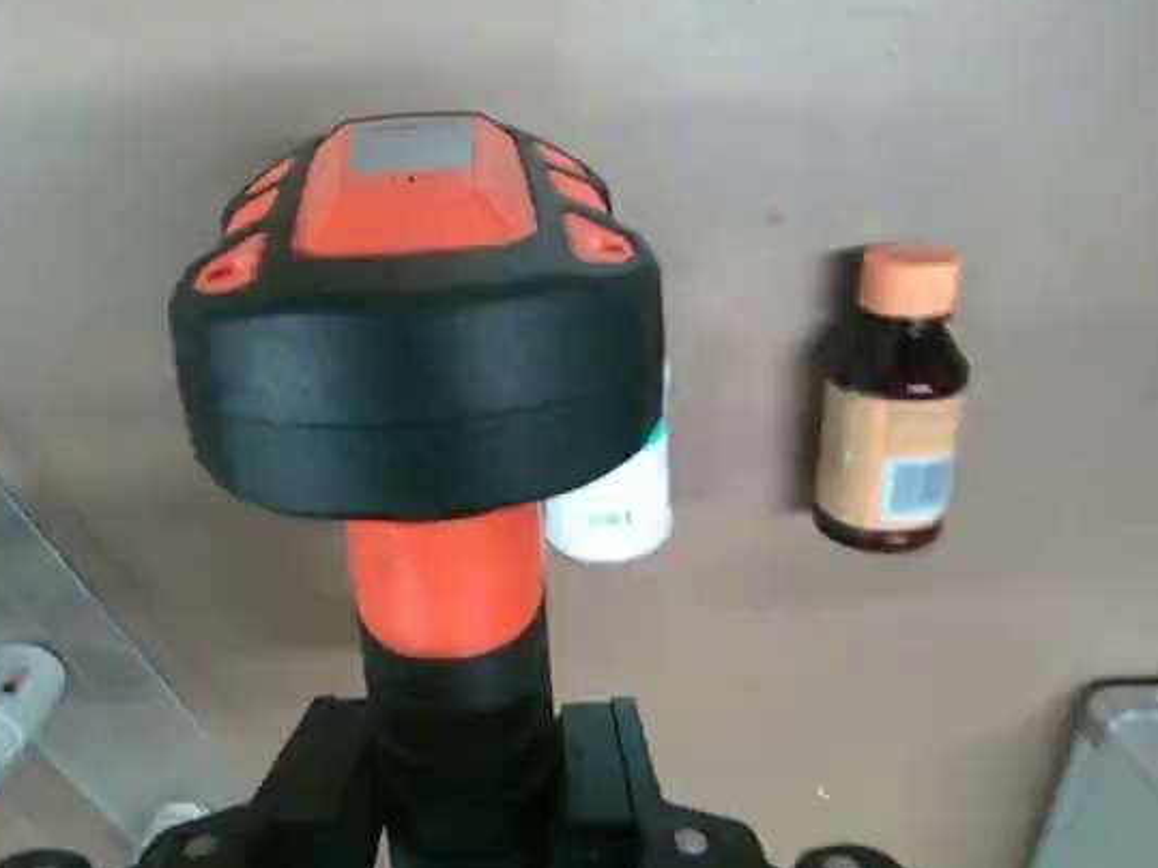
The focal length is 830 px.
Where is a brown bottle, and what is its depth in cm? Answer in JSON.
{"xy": [899, 377], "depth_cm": 26.3}
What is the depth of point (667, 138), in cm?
26.1
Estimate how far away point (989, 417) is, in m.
0.310
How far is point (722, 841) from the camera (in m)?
0.103
